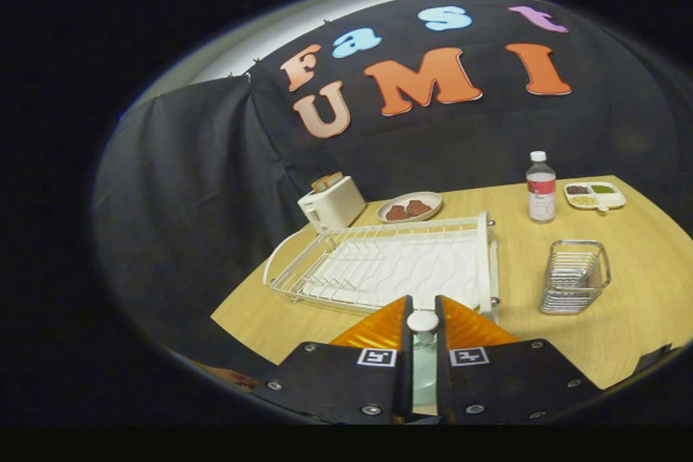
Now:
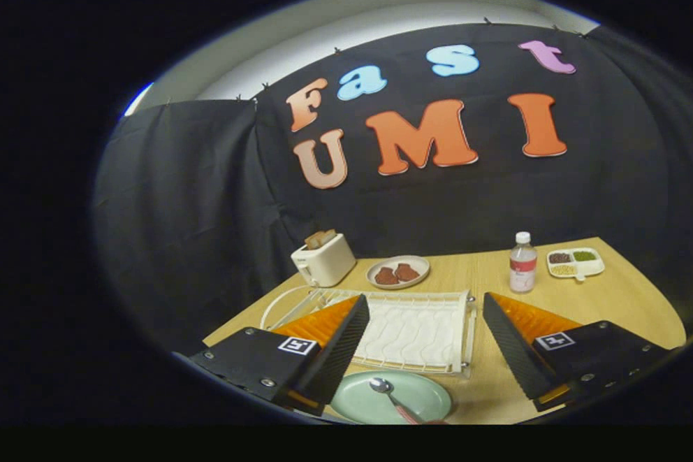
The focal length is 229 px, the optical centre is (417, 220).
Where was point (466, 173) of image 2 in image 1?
[471, 110]
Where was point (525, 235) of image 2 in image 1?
[540, 153]
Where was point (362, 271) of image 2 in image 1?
[373, 212]
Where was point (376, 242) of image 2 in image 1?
[386, 185]
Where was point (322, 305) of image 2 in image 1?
[331, 248]
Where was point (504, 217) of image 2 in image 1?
[515, 153]
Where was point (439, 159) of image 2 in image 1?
[443, 96]
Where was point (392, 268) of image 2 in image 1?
[404, 205]
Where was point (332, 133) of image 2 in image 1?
[331, 85]
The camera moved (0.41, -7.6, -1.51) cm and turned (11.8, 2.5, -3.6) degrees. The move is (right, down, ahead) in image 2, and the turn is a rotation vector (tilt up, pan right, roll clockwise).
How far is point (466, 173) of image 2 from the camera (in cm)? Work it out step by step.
Match in image 1: (471, 110)
Lens distortion: too large to triangulate
Estimated depth ≈ 69.9 cm
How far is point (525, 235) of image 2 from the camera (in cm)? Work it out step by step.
Match in image 1: (540, 153)
Lens distortion: too large to triangulate
Estimated depth ≈ 41.6 cm
